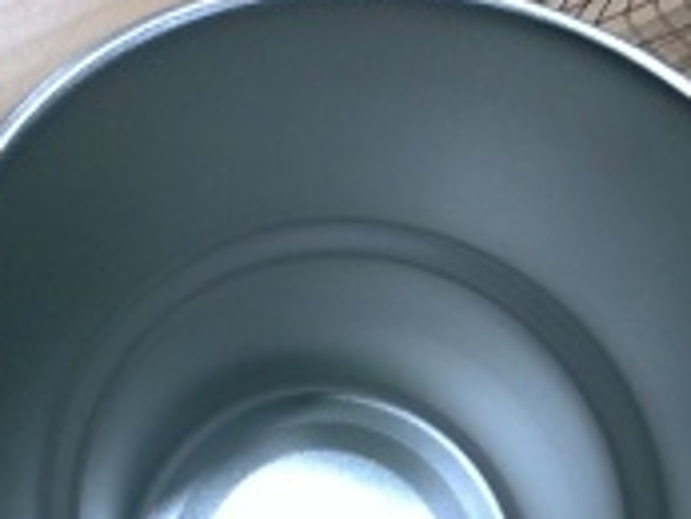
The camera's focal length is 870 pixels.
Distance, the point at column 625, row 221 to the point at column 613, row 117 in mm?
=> 11 mm
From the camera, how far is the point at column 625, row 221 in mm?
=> 87 mm
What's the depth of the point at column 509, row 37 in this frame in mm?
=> 84 mm
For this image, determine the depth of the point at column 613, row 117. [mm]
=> 84 mm
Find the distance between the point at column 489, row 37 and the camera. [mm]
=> 84 mm
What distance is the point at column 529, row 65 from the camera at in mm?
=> 85 mm
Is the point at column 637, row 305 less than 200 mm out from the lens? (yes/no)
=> yes
